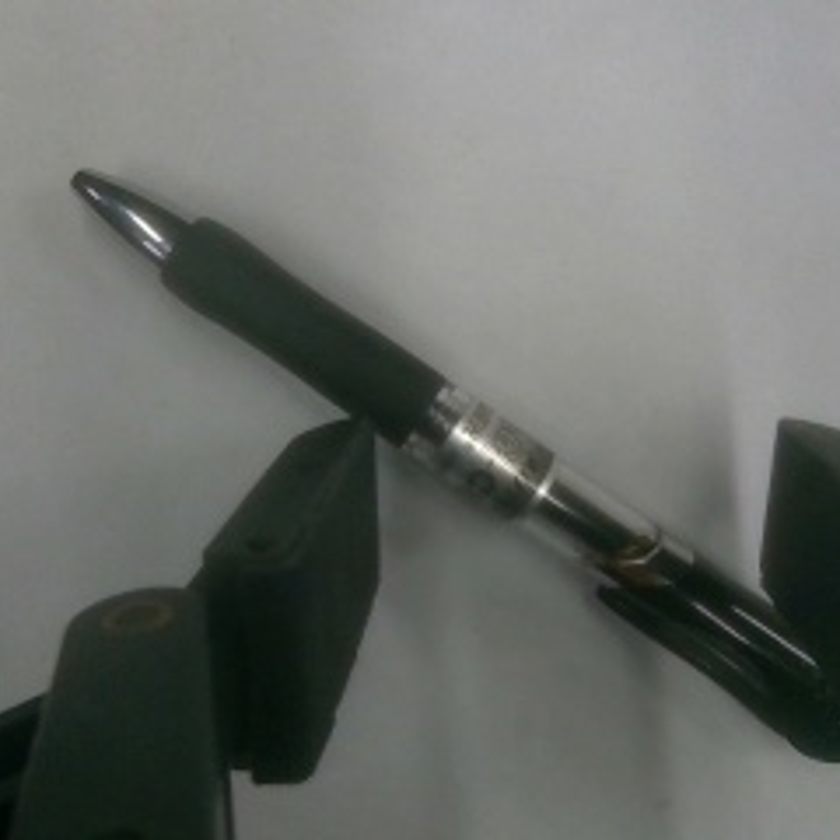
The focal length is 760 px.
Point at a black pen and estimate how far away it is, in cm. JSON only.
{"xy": [680, 603], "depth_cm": 11.1}
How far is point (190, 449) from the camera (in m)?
0.11
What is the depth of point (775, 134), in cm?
11.4
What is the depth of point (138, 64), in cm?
10.5
